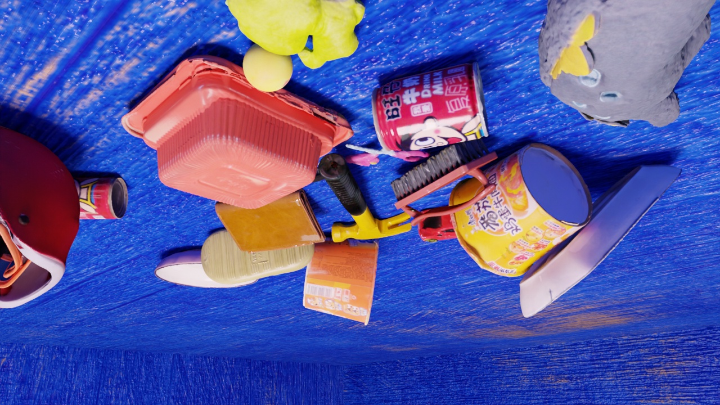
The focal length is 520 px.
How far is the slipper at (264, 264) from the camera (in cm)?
84.4
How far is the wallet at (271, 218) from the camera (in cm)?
74.4
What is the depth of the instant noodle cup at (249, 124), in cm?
50.8
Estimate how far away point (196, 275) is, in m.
0.970
